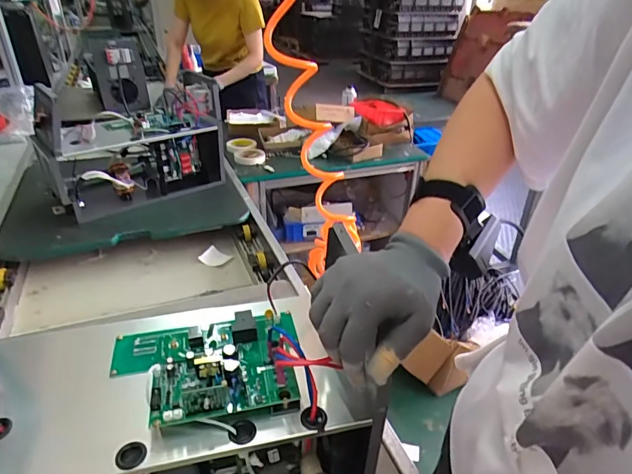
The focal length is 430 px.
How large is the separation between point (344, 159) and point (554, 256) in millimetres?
1363

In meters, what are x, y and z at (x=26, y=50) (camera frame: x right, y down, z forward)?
(-1.542, -0.996, 2.310)

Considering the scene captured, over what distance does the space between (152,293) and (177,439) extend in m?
0.64

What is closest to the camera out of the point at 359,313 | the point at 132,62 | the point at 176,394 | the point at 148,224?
the point at 359,313

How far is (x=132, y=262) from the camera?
1132 mm

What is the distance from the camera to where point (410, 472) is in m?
0.58

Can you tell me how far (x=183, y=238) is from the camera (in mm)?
1179

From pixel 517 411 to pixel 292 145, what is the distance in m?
1.51

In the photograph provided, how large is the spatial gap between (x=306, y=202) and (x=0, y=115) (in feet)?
4.13

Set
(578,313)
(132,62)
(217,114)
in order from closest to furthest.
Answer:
(578,313) < (217,114) < (132,62)

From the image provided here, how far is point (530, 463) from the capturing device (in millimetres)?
306

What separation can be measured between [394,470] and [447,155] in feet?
1.34

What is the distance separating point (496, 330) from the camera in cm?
160.9

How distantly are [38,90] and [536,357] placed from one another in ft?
3.74

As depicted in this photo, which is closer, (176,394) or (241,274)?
(176,394)

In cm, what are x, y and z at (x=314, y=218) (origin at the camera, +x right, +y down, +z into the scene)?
(-0.5, -7.6, 178.0)

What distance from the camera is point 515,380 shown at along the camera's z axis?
33.8 centimetres

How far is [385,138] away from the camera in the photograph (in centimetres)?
180.9

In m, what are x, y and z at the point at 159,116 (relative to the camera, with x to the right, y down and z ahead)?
(-0.435, -0.335, 1.203)

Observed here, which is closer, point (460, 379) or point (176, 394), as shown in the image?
point (176, 394)

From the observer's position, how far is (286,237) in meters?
1.81

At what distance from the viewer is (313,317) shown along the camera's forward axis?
39.1cm

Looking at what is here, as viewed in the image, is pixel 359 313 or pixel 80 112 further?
pixel 80 112
